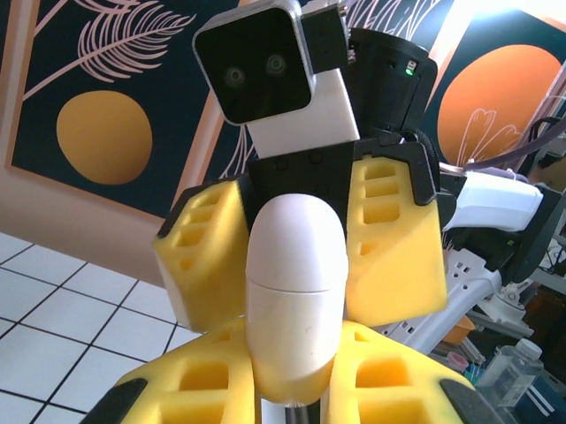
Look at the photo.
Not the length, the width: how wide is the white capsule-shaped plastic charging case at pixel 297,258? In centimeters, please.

About 1.9 centimeters.

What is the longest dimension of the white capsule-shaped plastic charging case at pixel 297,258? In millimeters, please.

43 millimeters.

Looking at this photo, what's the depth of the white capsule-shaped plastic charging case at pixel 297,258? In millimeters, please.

66 millimeters or so.

